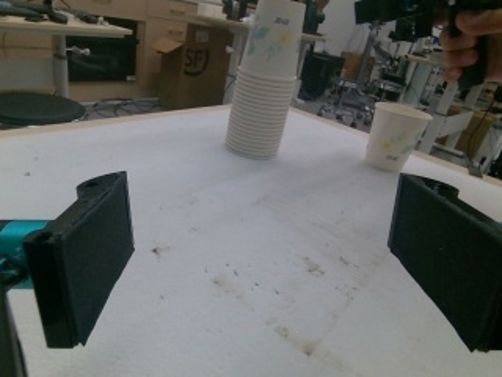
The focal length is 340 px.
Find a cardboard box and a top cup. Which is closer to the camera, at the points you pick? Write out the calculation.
Cardboard box: pixel (195, 58), depth ≈ 260.3 cm
Top cup: pixel (275, 35), depth ≈ 37.1 cm
Comparison: 37.1 < 260.3
Closer: top cup
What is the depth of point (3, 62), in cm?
163.8
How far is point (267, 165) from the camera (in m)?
0.416
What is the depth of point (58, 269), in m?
0.066
